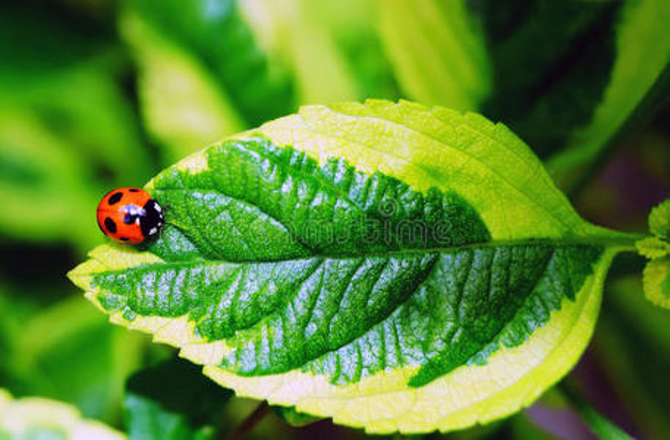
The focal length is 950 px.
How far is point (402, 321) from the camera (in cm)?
9.7
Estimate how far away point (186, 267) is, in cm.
9.5
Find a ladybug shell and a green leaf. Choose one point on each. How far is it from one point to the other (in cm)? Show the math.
Ladybug shell: at (129, 216), depth ≈ 9.7 cm
Green leaf: at (368, 269), depth ≈ 9.7 cm
Gap in the image plane ≈ 2.5 cm
Depth gap = 9.7 - 9.7 = 0.0 cm
Total distance = √(gap in the image plane² + depth gap²) = √(2.5² + 0.0²) = 2.5 cm
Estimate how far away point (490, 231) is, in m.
0.099
